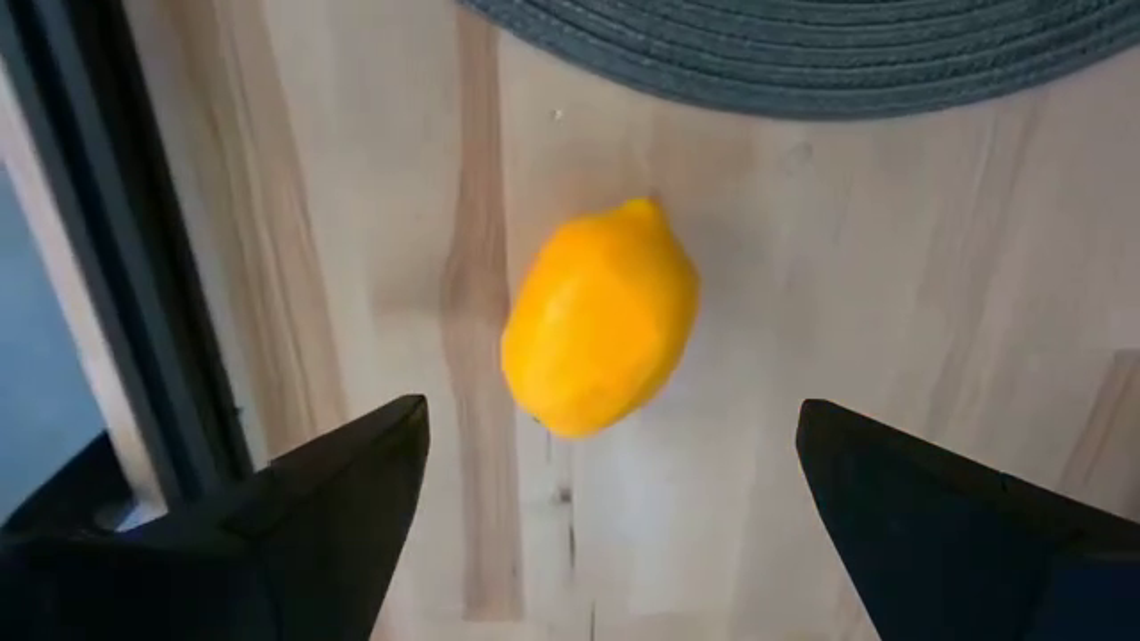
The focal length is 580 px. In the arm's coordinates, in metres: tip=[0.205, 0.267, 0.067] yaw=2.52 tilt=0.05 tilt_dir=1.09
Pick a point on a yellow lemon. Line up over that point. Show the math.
Yellow lemon: pixel (601, 317)
Where the gripper would land: (614, 342)
Error right in the image ≈ -0.003 m
Error up in the image ≈ 0.005 m
Image right, in the arm's axes = (cos(yaw), sin(yaw)) = (cos(2.52), sin(2.52)) = (-0.813, 0.582)
Image up, in the arm's axes = (-sin(yaw), cos(yaw)) = (-0.582, -0.813)
Move = error right × image right + error up × image up = -0.003 × (-0.813, 0.582) + 0.005 × (-0.582, -0.813) = (0.000, -0.006) m
New position = tip + move = (0.205, 0.267) + (0.000, -0.006) = (0.205, 0.261) m
Distance to move = √(0.000² + (-0.006)²) = 0.006 m
Already lined up (within 0.02 m)? 0.006 < 0.02, so yes
